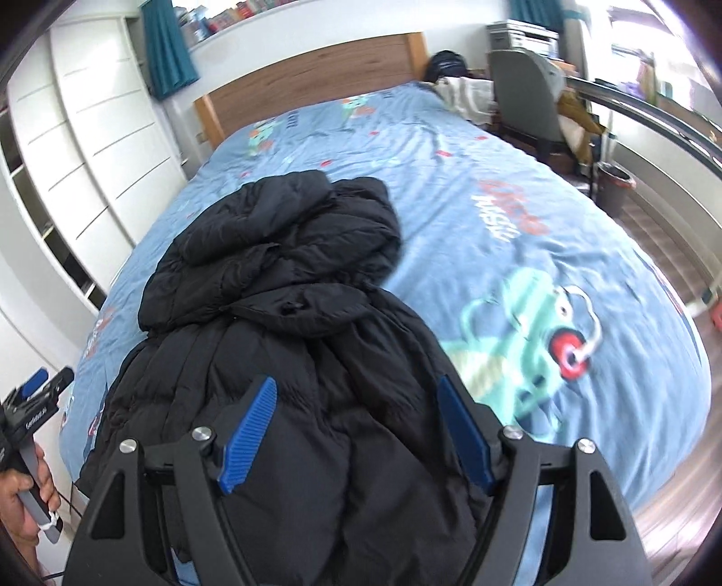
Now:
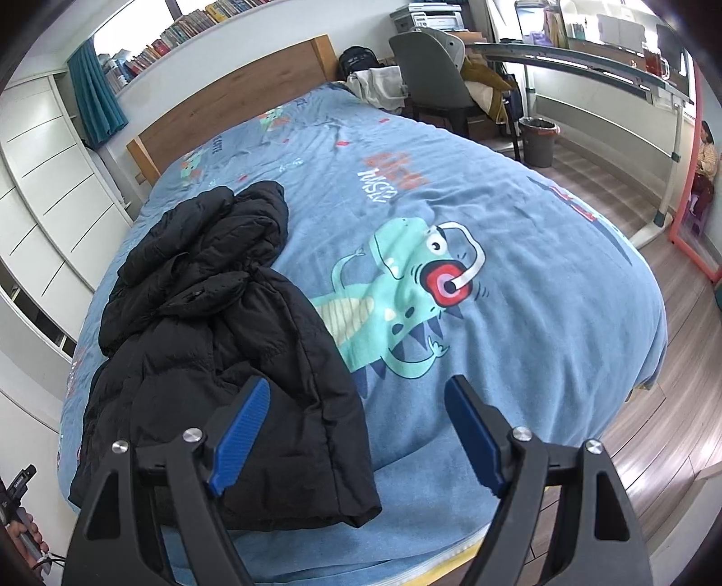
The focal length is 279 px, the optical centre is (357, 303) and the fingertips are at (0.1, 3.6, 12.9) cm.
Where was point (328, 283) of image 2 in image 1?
[456, 327]
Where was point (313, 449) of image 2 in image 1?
[469, 535]
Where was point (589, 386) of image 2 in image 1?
[651, 470]
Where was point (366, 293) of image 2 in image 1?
[498, 350]
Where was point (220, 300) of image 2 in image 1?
[336, 326]
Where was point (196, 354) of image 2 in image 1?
[295, 388]
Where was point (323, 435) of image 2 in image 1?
[471, 516]
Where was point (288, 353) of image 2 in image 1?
[423, 413]
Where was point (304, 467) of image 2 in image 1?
[459, 553]
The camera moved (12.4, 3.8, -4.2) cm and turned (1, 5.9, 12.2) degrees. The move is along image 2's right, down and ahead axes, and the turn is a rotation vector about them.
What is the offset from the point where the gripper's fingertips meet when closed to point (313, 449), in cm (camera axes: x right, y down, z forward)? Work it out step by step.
In image 1: (469, 535)
Lens distortion: too large to triangulate
Depth ≈ 17.4 cm
Right of the camera ≈ -3.0 cm
Down from the camera ≈ 10.2 cm
From the fingertips = (right, down, depth) - fingertips = (-3.0, 10.2, 17.4) - (0.1, 3.6, 12.9) = (-3.1, 6.6, 4.5) cm
Between the fingers? no
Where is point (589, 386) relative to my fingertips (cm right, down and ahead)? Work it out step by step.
In image 1: (651, 470)
Lens distortion: too large to triangulate
Depth ≈ 18.9 cm
Right of the camera ≈ 22.4 cm
Down from the camera ≈ 8.0 cm
From the fingertips = (right, down, depth) - fingertips = (22.4, 8.0, 18.9) - (0.1, 3.6, 12.9) = (22.3, 4.4, 6.0) cm
Between the fingers? no
